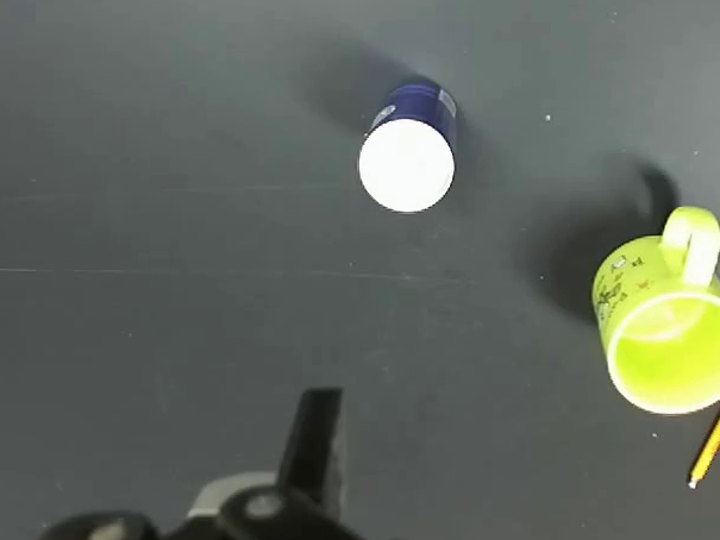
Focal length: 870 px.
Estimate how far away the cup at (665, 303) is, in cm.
58.8
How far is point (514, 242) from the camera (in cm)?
61.6
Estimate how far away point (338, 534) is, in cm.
10.8
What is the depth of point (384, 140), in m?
0.48
